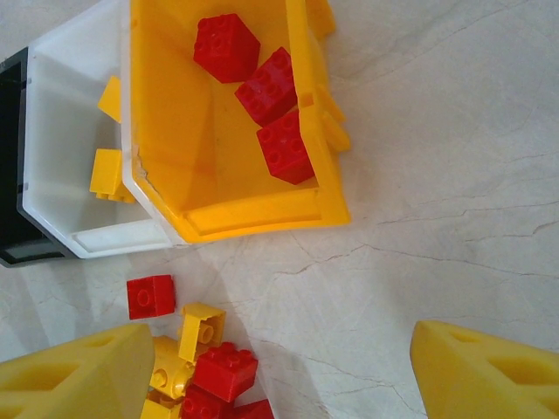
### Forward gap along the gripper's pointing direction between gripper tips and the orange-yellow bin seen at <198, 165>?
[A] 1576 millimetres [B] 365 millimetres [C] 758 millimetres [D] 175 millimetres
D

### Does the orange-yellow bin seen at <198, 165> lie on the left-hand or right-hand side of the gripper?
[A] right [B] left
B

